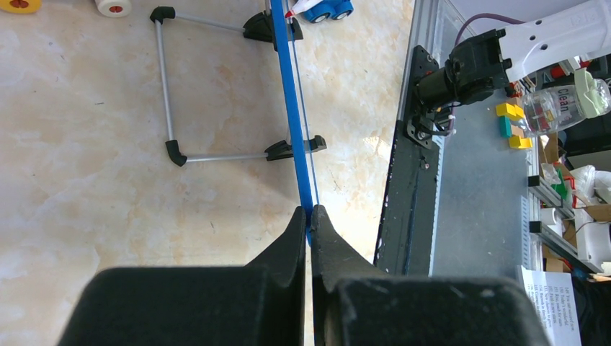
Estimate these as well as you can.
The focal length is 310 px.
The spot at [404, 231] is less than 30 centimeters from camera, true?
no
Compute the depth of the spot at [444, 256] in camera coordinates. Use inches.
20.7 inches
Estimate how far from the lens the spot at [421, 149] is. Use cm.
53.9 centimeters
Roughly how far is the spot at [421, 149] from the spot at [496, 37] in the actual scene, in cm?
19.6 centimeters
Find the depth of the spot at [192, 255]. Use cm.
28.7 centimeters
